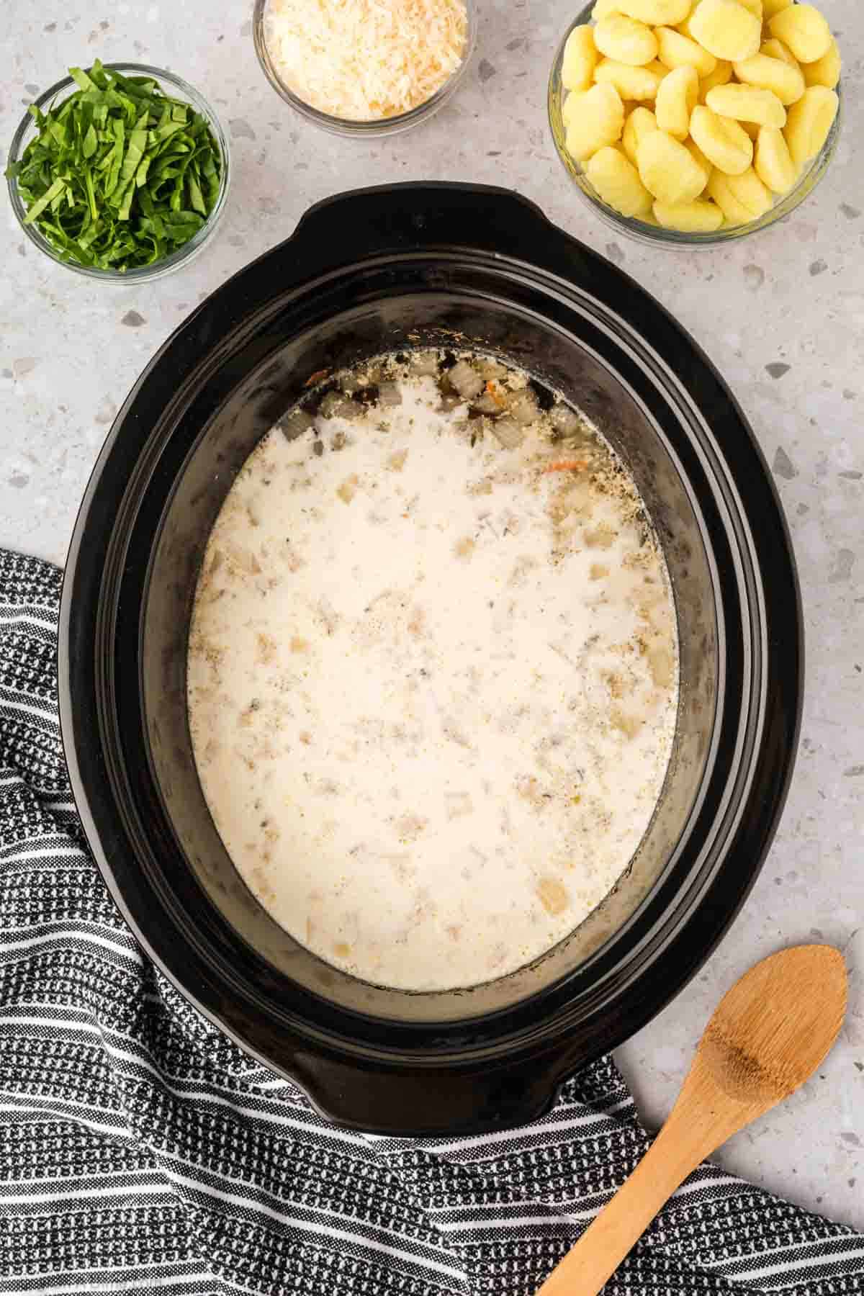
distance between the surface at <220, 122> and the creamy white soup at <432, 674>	0.235 m
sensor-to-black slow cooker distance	0.680 m
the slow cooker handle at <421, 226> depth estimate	0.647 m
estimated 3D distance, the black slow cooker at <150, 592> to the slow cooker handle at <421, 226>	0.167 m
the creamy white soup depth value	0.706 m
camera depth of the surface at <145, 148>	0.687 m
